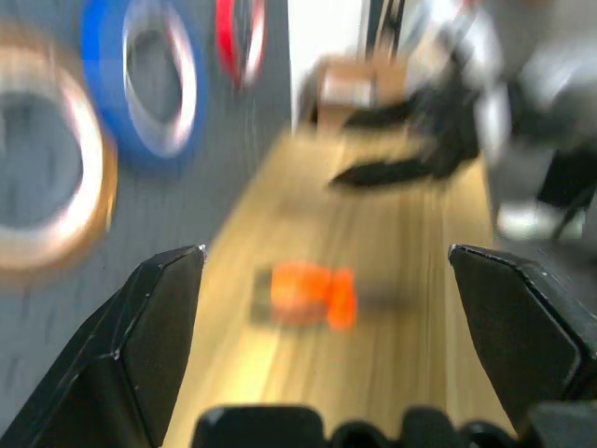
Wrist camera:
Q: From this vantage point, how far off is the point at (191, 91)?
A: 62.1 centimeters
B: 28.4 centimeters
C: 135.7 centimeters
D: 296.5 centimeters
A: B
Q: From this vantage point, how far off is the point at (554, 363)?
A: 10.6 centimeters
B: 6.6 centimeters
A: B
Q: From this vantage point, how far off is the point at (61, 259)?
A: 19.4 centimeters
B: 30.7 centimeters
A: A
